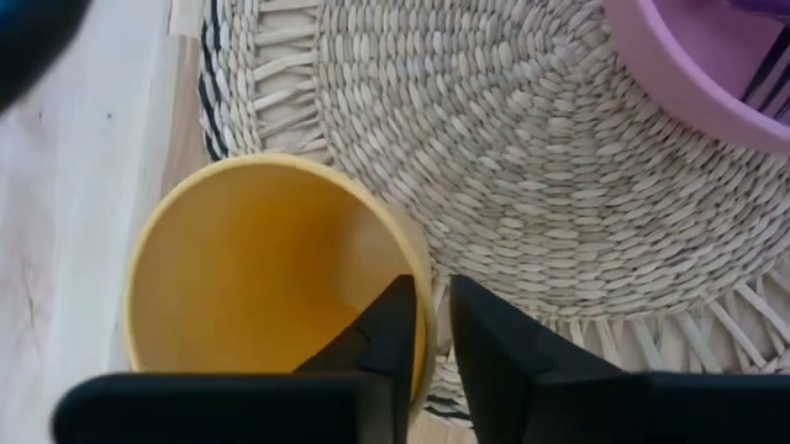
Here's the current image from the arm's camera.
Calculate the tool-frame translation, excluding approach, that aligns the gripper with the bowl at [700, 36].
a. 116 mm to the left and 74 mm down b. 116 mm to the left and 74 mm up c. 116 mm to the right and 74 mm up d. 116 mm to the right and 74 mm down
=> c. 116 mm to the right and 74 mm up
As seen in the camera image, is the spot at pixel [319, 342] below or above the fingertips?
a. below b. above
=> a. below
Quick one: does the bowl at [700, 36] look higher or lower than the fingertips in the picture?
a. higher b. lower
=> a. higher
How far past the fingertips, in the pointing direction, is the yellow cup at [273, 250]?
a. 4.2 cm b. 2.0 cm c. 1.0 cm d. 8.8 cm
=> a. 4.2 cm
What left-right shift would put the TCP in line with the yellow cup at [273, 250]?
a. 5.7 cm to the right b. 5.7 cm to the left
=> b. 5.7 cm to the left
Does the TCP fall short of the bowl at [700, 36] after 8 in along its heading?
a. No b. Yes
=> a. No
